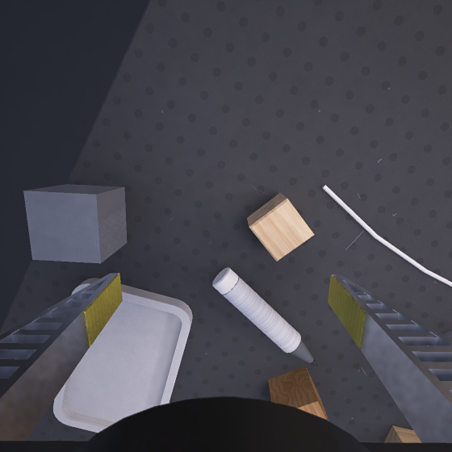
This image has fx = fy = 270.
In the camera picture, the vertical way to aim at the marker at pixel [261, 314] is down.
To line the gripper up with the cube at pixel [279, 227] in its own frame, it must move 2.5 centimetres up.
The gap from the gripper tips to the tray at pixel [127, 362] is around 13.6 centimetres.
You point straight at the block at pixel [297, 391] after moving 5.3 centimetres right and 10.3 centimetres down.
